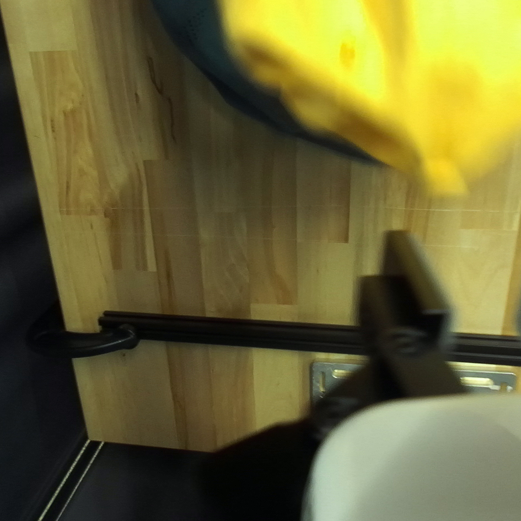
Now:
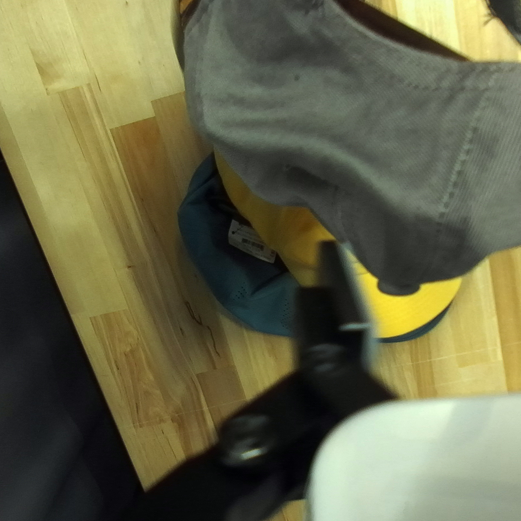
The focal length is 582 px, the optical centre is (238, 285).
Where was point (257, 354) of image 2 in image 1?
[220, 151]
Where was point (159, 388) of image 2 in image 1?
[96, 169]
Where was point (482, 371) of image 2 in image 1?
[487, 240]
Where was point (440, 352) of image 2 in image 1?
[443, 203]
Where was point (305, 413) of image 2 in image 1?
on the gripper
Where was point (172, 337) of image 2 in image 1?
[124, 103]
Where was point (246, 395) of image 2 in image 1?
[197, 202]
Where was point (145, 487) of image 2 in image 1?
[62, 292]
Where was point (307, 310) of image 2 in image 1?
on the gripper
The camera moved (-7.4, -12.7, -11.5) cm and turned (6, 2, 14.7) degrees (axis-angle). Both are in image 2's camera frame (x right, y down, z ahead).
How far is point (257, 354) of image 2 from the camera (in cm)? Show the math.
Same point in image 1: (220, 151)
Lens distortion: small
Corrected for the turn = (220, 151) rotated by (-6, -2, -14.7) degrees = (175, 224)
Disparity in y = 224 − 354 = -130 px
Pixels from centre = 224 − 285 = -61 px
Depth = (focal length × move down − pixels from centre × move ahead) / disparity = (582 × (-12.7) − (-61) × (-11.5)) / (-130) = (-7391.4 − 701.5) / (-130) = -8092.9 / (-130) = 62.3 cm
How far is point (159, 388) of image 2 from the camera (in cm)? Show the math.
Same point in image 1: (96, 169)
Lens distortion: small
Corrected for the turn = (96, 169) rotated by (-6, -2, -14.7) degrees = (59, 272)
Disparity in y = 272 − 388 = -116 px
Pixels from centre = 272 − 285 = -13 px
Depth = (focal length × move down − pixels from centre × move ahead) / disparity = (582 × (-12.7) − (-13) × (-11.5)) / (-116) = (-7391.4 − 149.5) / (-116) = -7540.9 / (-116) = 65.0 cm
